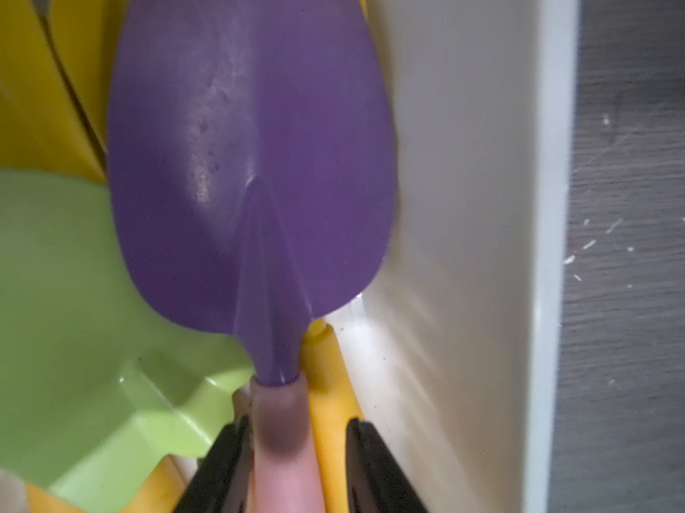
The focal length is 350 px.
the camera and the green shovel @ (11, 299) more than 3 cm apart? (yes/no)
yes
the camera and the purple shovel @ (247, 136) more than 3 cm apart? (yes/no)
yes
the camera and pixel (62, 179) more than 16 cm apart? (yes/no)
no
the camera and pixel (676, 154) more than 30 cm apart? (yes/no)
no
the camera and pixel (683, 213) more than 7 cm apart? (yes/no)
yes
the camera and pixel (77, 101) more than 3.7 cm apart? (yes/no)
yes
